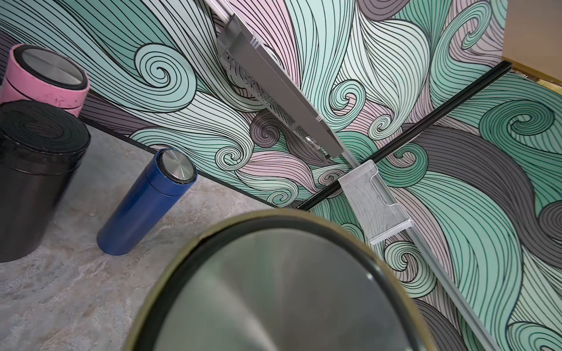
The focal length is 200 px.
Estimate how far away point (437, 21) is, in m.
0.537
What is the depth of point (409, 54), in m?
0.584
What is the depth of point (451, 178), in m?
0.676
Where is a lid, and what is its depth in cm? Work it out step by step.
Position in the image: (44, 137)
Edges: (45, 103), (45, 174)
Size in pixels = 174 − 103 = 71 px
Physical size ≈ 6.9 cm
Distance = focal length × physical size / size in pixels = 200 × 6.9 / 71 = 19.4 cm
